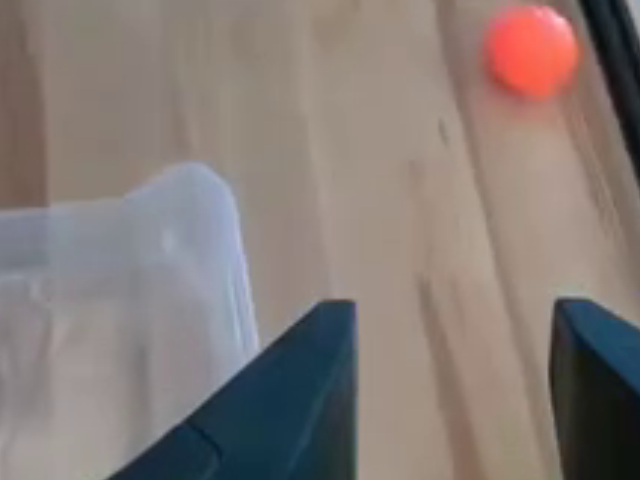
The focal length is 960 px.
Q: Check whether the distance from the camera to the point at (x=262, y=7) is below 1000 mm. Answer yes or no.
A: Yes.
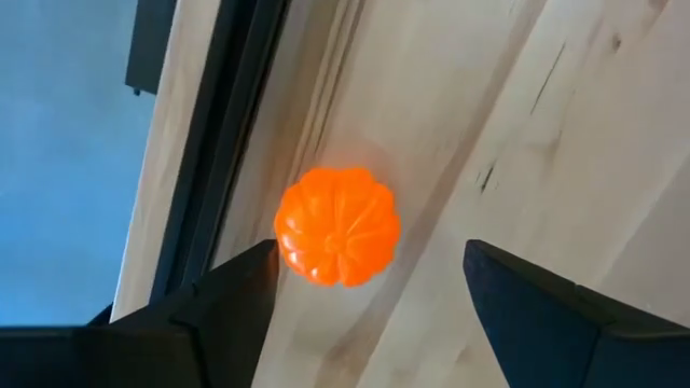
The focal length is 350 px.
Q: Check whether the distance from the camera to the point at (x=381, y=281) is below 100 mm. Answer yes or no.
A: No.
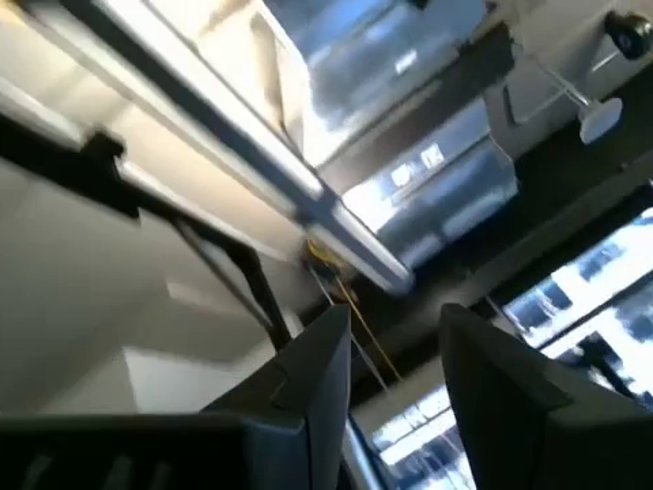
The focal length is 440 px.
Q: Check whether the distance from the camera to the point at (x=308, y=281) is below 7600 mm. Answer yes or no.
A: Yes.
